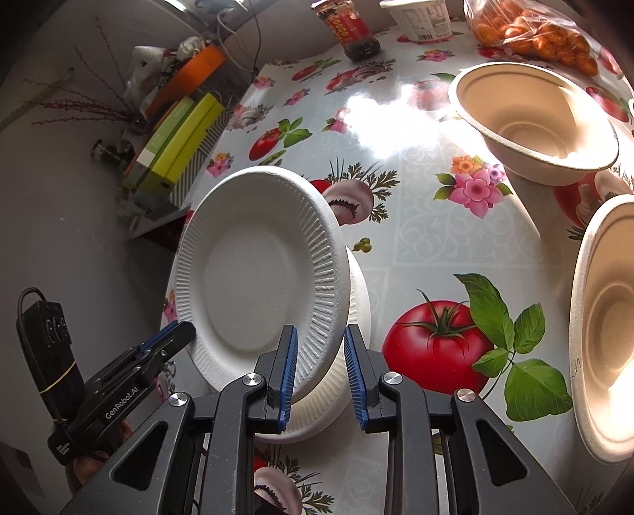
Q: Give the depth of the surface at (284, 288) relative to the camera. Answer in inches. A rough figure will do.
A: I'd say 6 in.
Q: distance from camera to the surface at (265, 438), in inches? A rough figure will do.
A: I'd say 6 in.
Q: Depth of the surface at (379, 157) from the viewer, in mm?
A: It's about 197 mm away.
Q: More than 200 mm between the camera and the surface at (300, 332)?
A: No.
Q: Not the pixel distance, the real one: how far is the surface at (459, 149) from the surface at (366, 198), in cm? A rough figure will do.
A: They're about 9 cm apart.
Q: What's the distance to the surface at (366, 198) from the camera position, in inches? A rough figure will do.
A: It's about 7 in away.
